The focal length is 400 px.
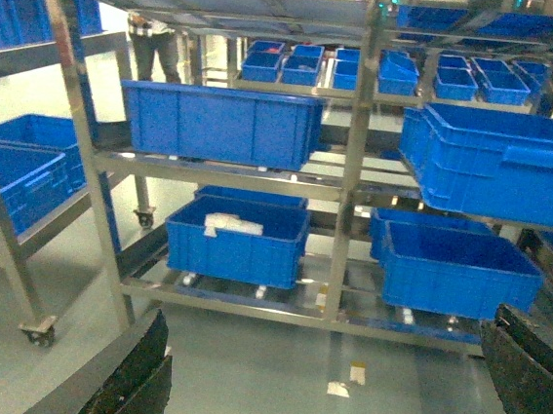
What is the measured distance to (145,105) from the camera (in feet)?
3.28

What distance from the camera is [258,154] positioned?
97.8 centimetres

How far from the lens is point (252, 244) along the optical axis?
118.5cm

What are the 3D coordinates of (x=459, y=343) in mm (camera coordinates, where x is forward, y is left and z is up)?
(1043, -504, -377)

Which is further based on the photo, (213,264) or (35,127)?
(35,127)

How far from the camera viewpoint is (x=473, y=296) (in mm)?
1101

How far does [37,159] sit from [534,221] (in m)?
1.52

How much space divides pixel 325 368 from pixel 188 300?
0.50 meters

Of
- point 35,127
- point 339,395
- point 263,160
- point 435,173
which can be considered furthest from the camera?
point 35,127

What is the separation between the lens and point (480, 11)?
75.2 centimetres

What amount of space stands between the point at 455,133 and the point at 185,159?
65.1 cm

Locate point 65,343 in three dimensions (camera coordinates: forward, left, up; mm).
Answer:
(1336, 708, -461)

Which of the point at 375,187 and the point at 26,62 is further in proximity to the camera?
the point at 26,62

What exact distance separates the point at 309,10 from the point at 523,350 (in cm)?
95.1

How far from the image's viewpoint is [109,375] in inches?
2.86

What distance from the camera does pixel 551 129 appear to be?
3.168 feet

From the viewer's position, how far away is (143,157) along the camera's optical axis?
102.5 centimetres

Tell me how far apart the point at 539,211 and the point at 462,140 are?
20.8 cm

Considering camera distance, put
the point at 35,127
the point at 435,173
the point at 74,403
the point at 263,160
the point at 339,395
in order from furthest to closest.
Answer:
1. the point at 35,127
2. the point at 339,395
3. the point at 263,160
4. the point at 435,173
5. the point at 74,403

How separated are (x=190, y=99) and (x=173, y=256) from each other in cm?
52.1

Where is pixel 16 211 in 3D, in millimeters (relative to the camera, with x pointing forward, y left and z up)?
(1180, 756, -15)

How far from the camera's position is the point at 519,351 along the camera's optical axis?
0.280 feet
